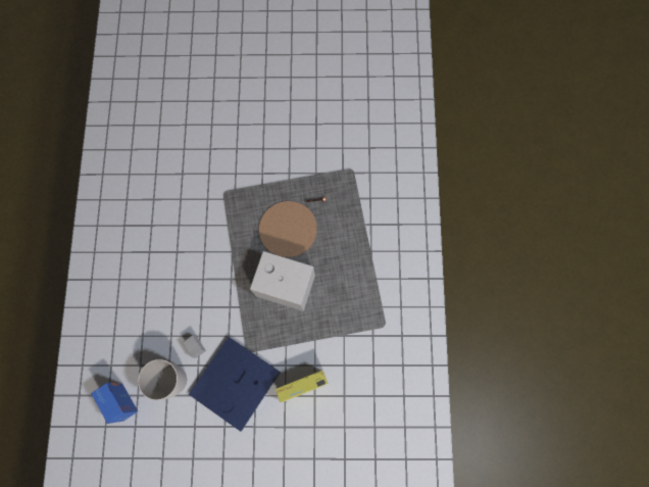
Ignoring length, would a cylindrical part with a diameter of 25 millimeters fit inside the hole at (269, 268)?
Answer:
No.
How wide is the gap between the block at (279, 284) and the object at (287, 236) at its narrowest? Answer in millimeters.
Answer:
13
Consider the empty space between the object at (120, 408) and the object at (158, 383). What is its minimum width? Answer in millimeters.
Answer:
40
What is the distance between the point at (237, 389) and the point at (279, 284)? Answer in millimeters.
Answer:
178
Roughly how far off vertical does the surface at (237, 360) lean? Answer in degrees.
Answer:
90
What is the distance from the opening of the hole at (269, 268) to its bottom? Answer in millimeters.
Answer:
7
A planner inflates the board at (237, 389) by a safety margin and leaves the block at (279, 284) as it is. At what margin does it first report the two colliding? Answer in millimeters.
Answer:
76
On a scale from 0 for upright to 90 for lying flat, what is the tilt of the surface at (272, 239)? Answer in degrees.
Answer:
90
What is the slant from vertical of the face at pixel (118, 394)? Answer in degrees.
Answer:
1
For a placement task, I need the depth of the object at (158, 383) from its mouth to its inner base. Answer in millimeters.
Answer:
74
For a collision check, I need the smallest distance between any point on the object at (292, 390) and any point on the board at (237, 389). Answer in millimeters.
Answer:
12
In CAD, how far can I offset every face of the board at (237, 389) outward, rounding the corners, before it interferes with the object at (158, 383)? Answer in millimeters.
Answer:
11
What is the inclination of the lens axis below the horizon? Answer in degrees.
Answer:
76
